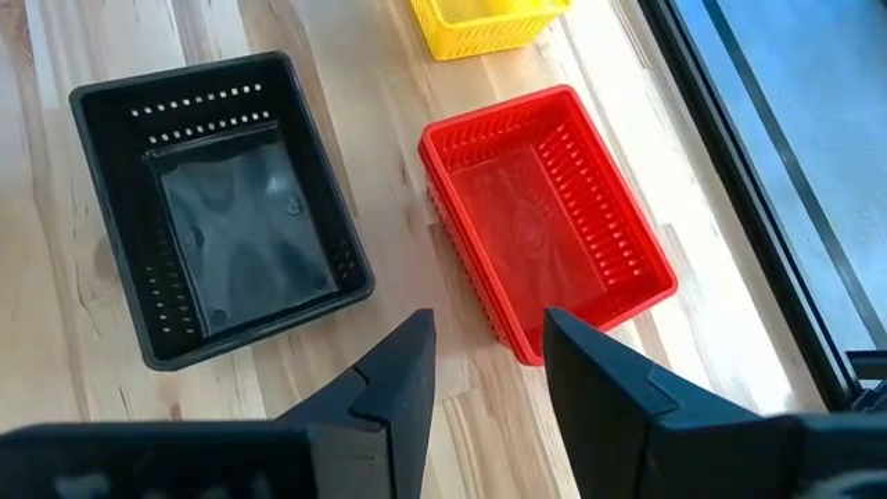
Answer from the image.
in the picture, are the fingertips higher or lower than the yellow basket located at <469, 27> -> Lower.
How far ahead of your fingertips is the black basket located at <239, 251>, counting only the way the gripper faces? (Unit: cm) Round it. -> About 17 centimetres.
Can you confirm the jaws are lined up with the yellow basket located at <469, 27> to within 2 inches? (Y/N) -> N.
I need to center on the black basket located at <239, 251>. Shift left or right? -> Left.
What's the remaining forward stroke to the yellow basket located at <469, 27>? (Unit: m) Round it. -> About 0.27 metres.
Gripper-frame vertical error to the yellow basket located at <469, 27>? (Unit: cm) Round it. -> 9 centimetres up.
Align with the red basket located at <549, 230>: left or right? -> Right.
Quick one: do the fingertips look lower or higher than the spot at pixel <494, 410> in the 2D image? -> Higher.
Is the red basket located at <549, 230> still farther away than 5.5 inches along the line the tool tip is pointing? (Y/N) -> Y.
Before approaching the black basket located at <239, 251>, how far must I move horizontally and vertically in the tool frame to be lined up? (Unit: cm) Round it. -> 15 centimetres left; 5 centimetres down.
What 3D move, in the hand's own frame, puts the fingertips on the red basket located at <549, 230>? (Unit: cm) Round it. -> 6 centimetres right; 5 centimetres down; 23 centimetres forward.
